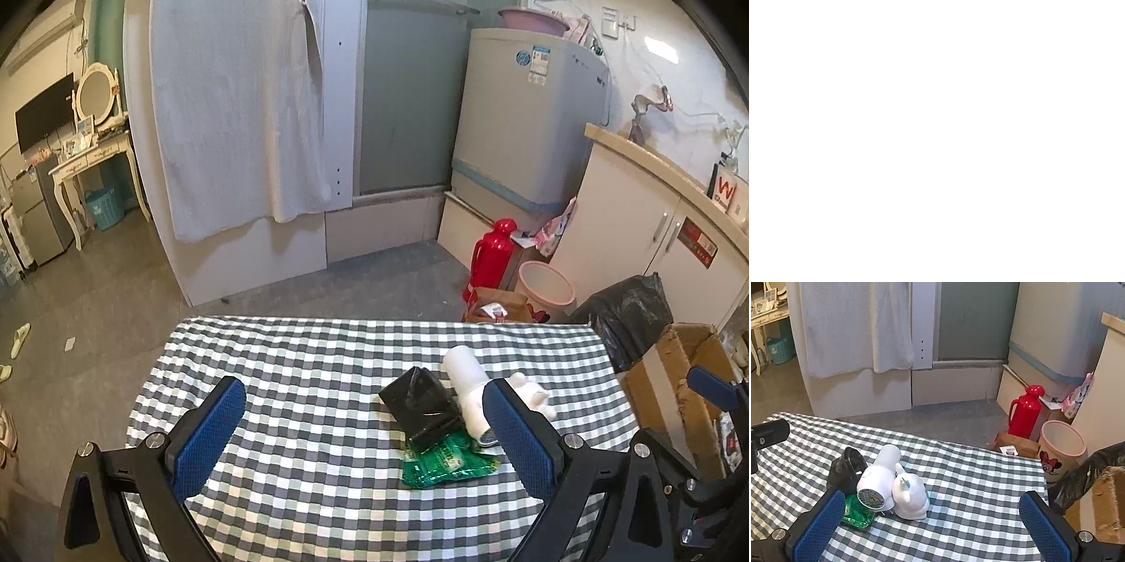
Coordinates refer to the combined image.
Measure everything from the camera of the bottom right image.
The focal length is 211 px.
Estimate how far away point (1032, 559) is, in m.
0.198
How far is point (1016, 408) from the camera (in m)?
0.929
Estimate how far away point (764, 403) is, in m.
1.364
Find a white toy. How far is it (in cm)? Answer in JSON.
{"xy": [911, 496], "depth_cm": 21.9}
